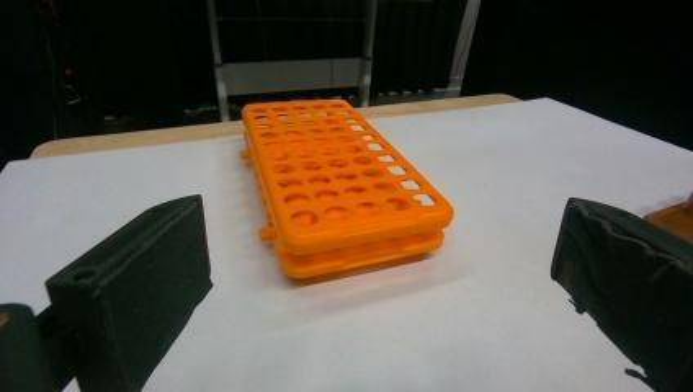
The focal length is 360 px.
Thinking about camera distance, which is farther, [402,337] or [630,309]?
[402,337]

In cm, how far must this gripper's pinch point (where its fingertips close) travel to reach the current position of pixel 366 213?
13.1

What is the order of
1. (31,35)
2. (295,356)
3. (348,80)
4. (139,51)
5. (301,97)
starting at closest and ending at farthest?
(295,356) → (31,35) → (139,51) → (348,80) → (301,97)

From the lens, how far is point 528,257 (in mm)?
287

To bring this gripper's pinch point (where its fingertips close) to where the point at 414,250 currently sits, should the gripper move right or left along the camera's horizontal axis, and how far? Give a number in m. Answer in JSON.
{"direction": "right", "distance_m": 0.040}

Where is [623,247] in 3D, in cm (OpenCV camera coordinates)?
(5.4, 1.0, 6.8)

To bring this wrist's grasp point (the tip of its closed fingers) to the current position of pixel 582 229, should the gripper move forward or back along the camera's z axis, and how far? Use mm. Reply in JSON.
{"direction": "back", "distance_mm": 36}

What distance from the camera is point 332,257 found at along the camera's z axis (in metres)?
0.24

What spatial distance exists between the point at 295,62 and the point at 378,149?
1.54 meters

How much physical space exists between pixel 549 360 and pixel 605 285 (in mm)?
173

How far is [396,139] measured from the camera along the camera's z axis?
0.46 metres

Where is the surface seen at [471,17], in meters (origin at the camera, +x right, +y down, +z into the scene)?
(0.862, -1.242, 2.437)

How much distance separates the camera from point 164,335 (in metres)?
0.07

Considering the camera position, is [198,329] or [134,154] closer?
[198,329]

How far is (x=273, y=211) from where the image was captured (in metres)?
0.24

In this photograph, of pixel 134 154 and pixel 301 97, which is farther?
pixel 301 97

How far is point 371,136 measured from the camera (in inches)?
13.84

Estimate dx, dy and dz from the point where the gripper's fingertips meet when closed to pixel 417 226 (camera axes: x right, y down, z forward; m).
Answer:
(0.039, 0.013, 0.130)

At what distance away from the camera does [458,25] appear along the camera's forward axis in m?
2.44

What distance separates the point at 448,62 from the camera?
2581 mm

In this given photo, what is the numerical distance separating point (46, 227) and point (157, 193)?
3.30 inches

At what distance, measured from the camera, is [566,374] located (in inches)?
7.99

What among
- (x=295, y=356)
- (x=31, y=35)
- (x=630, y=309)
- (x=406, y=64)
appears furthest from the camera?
(x=406, y=64)

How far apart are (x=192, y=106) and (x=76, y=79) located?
0.54 meters

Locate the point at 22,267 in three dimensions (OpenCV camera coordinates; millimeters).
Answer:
(-225, 49, 244)

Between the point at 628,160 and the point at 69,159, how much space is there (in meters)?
0.66

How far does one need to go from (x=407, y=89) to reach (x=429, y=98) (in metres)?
0.17
